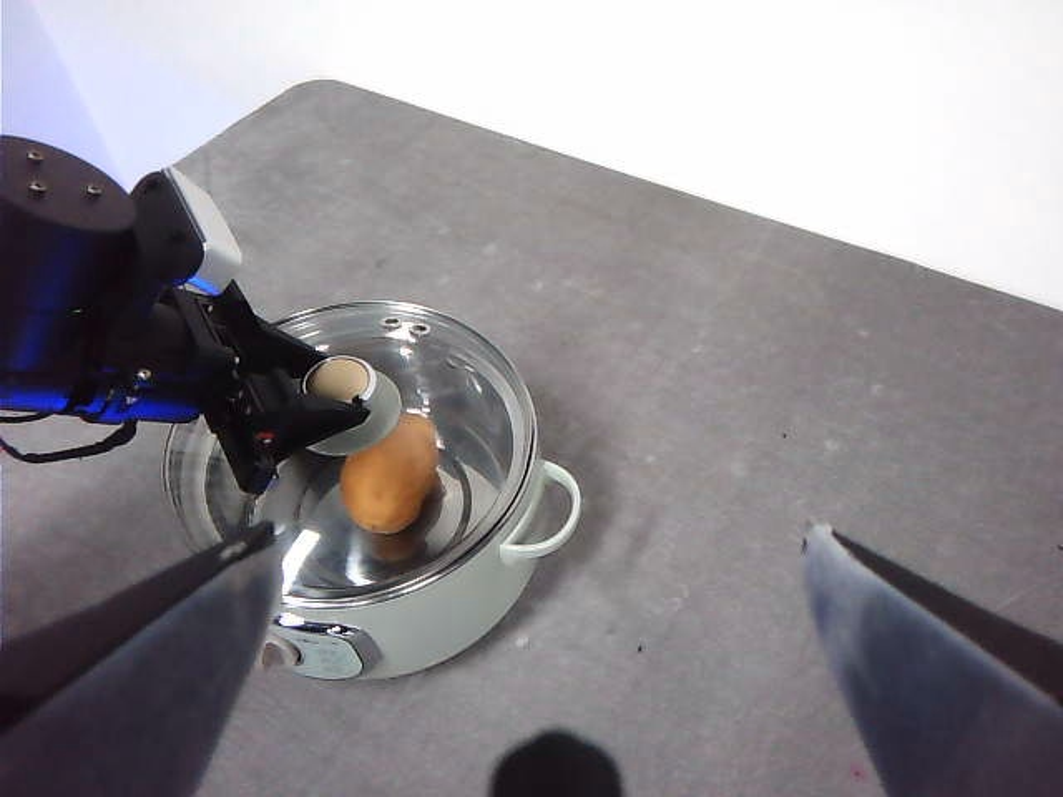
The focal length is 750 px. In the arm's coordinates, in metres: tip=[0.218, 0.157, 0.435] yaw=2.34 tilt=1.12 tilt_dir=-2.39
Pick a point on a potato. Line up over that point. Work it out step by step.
Potato: at (392, 475)
Where the gripper would land: below the picture
Offset right in the picture ≈ -0.094 m
Offset up in the picture ≈ 0.243 m
Picture right, in the arm's axes = (cos(yaw), sin(yaw)) = (cos(2.34), sin(2.34)) = (-0.696, 0.718)
Picture up, in the arm's axes = (-sin(yaw), cos(yaw)) = (-0.718, -0.696)
Move = offset right × picture right + offset up × picture up = -0.094 × (-0.696, 0.718) + 0.243 × (-0.718, -0.696) = (-0.109, -0.237) m
Goal = tip + move = (0.218, 0.157) + (-0.109, -0.237) = (0.109, -0.080) m
Distance to move = √((-0.109)² + (-0.237)²) = 0.261 m
Lined up already (within 0.02 m)? 0.261 ≥ 0.02, so no
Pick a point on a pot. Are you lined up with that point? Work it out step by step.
Pot: at (447, 596)
Where the gripper would land: below the picture
Offset right in the picture ≈ -0.047 m
Offset up in the picture ≈ 0.148 m
Picture right, in the arm's axes = (cos(yaw), sin(yaw)) = (cos(2.34), sin(2.34)) = (-0.696, 0.718)
Picture up, in the arm's axes = (-sin(yaw), cos(yaw)) = (-0.718, -0.696)
Move = offset right × picture right + offset up × picture up = -0.047 × (-0.696, 0.718) + 0.148 × (-0.718, -0.696) = (-0.074, -0.137) m
Goal = tip + move = (0.218, 0.157) + (-0.074, -0.137) = (0.144, 0.020) m
Distance to move = √((-0.074)² + (-0.137)²) = 0.156 m
Lined up (within 0.02 m)? 0.156 ≥ 0.02, so no
